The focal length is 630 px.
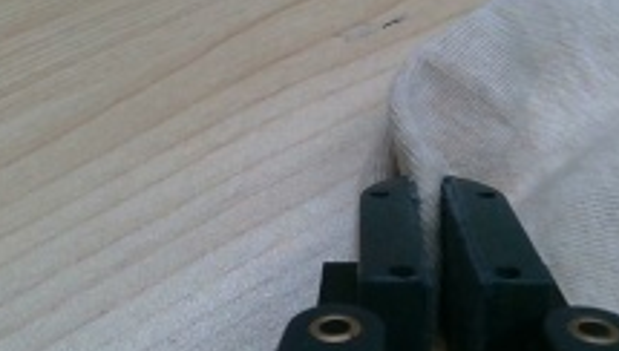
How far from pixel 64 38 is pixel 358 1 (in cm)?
7.5

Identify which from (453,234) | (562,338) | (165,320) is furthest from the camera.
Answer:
(165,320)

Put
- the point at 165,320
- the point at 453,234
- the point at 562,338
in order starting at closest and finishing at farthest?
the point at 562,338 < the point at 453,234 < the point at 165,320

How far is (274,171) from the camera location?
13.7 cm

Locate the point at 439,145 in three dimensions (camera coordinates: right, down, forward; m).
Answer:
(0.025, -0.006, 0.118)

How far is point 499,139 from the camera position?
0.12 metres

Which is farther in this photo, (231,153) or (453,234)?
(231,153)

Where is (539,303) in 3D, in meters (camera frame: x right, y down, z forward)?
(0.027, 0.015, 0.072)

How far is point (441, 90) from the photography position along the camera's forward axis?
0.12m

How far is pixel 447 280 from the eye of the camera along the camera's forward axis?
0.09 metres

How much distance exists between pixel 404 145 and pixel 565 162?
0.03 m

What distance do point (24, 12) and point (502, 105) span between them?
123mm

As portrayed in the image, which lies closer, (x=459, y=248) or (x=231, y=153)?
(x=459, y=248)

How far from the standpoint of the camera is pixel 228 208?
133mm

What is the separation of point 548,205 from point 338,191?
1.74 inches

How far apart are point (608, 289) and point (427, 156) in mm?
38

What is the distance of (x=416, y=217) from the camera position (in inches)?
3.59

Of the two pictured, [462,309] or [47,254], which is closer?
[462,309]

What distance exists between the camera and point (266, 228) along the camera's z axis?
12.9 centimetres

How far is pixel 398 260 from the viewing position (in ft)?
0.26

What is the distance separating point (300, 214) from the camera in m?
0.13

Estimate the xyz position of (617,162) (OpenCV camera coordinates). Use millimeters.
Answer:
(58, -2, 113)
